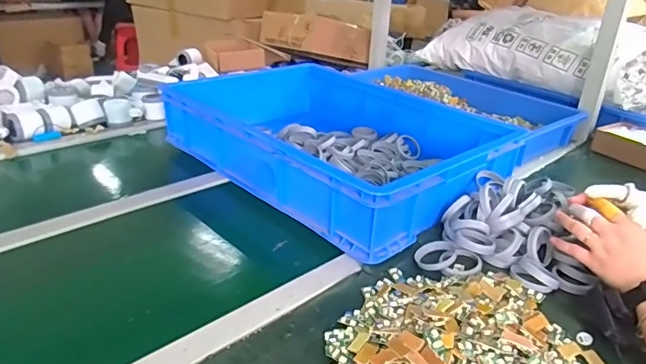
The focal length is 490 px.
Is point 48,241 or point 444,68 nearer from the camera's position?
point 48,241

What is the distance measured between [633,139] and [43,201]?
1266 millimetres

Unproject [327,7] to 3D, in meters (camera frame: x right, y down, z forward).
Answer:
(0.018, -0.722, 2.036)

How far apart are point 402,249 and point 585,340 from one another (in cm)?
25.3

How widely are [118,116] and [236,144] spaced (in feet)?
1.236

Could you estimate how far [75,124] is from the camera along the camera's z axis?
3.392 ft

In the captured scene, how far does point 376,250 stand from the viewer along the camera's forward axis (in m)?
0.670

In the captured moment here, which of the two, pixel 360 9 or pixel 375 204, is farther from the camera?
pixel 360 9

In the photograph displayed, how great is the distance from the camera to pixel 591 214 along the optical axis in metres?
0.619

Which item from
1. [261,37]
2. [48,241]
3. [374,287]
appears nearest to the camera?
[374,287]

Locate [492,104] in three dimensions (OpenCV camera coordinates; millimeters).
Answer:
(479, -219, 1373)

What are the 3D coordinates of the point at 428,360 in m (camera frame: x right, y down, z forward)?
(0.105, 0.177, 0.483)

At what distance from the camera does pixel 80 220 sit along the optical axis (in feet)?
2.456

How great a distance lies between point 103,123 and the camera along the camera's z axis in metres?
1.068

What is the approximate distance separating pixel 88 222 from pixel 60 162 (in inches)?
13.89

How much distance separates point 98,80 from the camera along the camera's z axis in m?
1.241

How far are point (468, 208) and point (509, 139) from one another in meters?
0.160

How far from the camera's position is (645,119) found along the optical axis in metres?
1.095

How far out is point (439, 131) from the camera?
975 millimetres

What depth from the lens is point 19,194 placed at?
1.014 metres

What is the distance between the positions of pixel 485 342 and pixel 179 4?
1.699 metres

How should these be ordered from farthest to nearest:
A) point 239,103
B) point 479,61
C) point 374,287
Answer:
point 479,61 → point 239,103 → point 374,287

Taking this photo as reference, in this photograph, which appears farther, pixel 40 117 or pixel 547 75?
pixel 547 75
